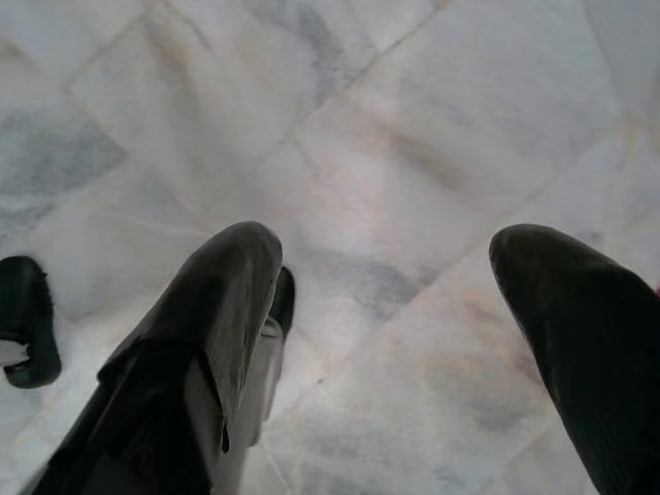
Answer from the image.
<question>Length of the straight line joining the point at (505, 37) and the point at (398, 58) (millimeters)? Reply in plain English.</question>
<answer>A straight line from the point at (505, 37) to the point at (398, 58) would be 174 millimeters long.</answer>
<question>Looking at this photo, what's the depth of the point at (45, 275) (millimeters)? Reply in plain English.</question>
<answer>Seen from the camera, the point at (45, 275) lies at a depth of 620 millimeters.</answer>
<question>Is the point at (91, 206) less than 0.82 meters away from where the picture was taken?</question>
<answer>Yes</answer>
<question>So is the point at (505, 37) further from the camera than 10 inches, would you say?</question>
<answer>Yes</answer>
